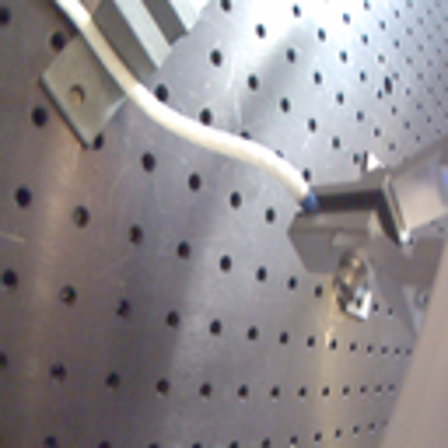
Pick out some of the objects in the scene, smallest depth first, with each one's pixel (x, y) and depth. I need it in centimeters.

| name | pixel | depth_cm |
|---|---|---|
| metal mounting bracket | [145, 33] | 12.3 |
| gray metal block | [78, 85] | 13.4 |
| white cable | [169, 120] | 14.0 |

